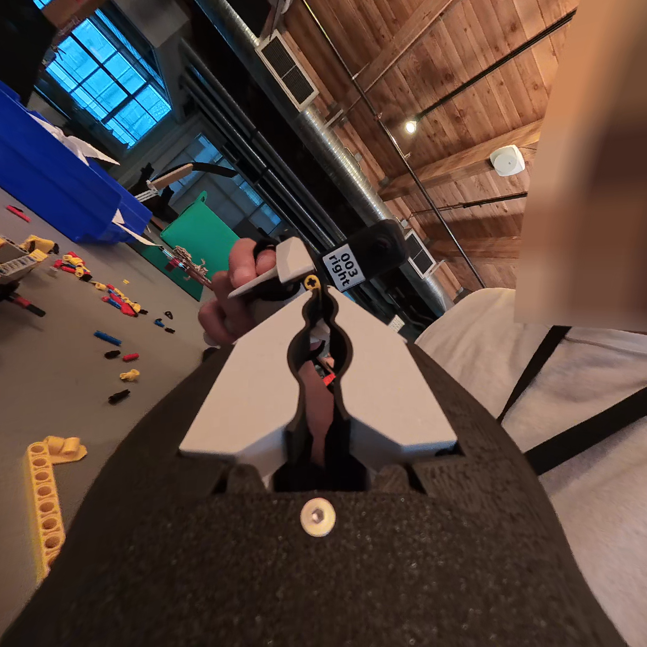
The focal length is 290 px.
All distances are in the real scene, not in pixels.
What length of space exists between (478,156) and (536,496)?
3.430m

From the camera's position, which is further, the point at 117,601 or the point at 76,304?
the point at 76,304

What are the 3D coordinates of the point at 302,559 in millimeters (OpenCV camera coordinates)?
(-3, 36, 46)

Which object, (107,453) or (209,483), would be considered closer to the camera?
(209,483)

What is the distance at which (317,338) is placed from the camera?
18.7cm

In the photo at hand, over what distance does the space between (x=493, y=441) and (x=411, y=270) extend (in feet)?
15.215

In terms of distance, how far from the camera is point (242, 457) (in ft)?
0.211

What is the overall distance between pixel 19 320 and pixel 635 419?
43.9 cm

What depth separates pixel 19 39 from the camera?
3.280 ft

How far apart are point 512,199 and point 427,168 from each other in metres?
1.055

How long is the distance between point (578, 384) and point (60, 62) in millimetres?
7628

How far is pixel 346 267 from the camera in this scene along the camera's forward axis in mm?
281

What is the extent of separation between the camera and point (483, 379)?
28.9 centimetres

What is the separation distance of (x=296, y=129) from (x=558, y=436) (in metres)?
4.136

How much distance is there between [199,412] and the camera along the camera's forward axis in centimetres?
7.3

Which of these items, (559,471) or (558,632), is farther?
(559,471)

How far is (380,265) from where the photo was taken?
0.271 meters

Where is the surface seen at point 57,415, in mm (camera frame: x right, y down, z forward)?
(-162, 55, 179)

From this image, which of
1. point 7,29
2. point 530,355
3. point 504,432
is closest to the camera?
point 504,432

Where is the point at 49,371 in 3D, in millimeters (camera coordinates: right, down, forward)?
(-189, 32, 201)

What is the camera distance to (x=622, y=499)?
0.176m

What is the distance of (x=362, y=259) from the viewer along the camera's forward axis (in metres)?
0.274

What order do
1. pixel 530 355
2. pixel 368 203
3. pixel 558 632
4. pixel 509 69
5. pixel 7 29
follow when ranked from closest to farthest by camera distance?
1. pixel 558 632
2. pixel 530 355
3. pixel 7 29
4. pixel 509 69
5. pixel 368 203
